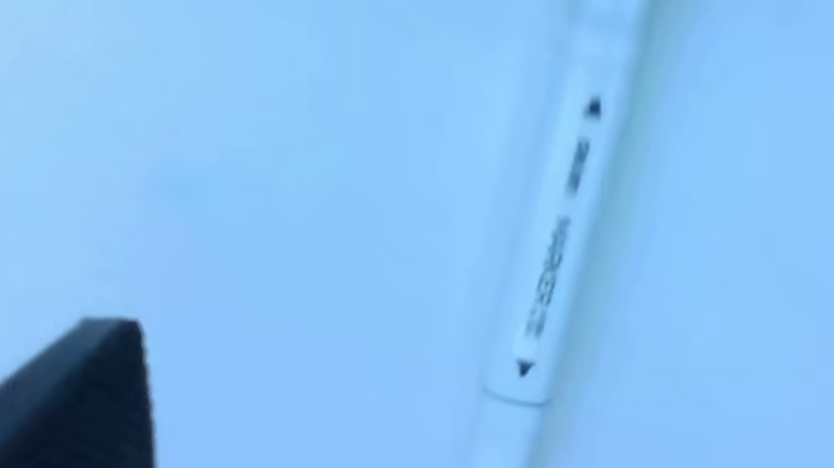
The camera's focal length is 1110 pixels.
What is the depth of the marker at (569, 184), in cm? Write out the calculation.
Physical span ≈ 1.3 cm
Opposite edges: (538, 177), (599, 192)
Span in the image = √((599 - 538)² + (192 - 177)²) = 63 px
Distance = focal length × physical span / span in the image = 1110 × 1.3 / 63 = 22.9 cm
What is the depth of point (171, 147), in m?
0.249
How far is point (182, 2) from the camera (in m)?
0.235
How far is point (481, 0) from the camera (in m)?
0.232
